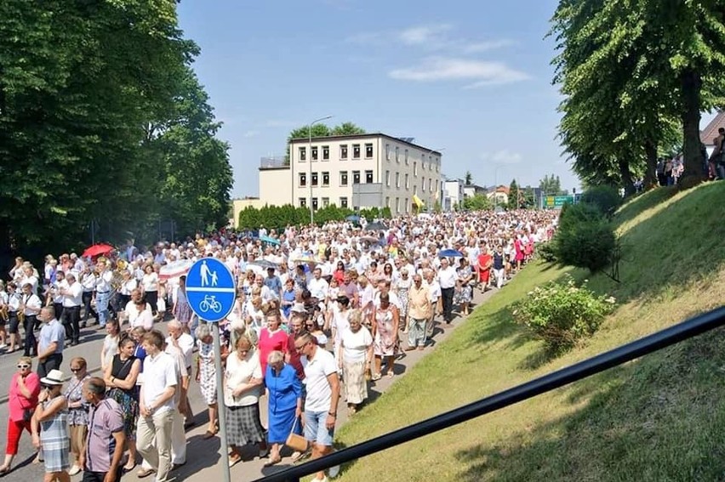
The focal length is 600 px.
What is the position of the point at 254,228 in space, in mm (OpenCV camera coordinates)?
(-11679, -1374, 64375)

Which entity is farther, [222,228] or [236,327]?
[222,228]

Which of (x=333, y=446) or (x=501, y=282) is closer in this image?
(x=333, y=446)

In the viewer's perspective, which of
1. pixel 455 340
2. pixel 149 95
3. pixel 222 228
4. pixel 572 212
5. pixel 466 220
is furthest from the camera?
pixel 222 228

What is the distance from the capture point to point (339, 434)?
8586 mm

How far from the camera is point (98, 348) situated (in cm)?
1454

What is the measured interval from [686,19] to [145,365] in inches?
337

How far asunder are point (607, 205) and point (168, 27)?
68.6ft

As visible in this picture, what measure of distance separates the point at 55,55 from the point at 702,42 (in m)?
19.9

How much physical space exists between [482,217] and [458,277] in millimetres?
40257

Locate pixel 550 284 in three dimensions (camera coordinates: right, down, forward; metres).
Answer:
(3.04, 0.70, 9.65)

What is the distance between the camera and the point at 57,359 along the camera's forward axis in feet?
33.5

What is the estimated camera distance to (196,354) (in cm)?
1302

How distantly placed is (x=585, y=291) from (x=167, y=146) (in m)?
41.7

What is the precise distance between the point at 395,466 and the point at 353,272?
7.72m

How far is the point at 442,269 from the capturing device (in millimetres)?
15953

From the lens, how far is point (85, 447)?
6.80 m

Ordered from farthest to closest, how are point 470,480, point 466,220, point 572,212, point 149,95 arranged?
point 466,220 → point 149,95 → point 572,212 → point 470,480

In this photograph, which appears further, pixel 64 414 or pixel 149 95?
pixel 149 95

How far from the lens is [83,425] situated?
750 centimetres

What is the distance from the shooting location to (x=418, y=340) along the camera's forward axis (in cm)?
1353

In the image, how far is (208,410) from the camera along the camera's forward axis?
32.9 ft

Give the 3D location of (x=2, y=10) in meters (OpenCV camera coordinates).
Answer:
(-11.84, -7.58, 19.66)
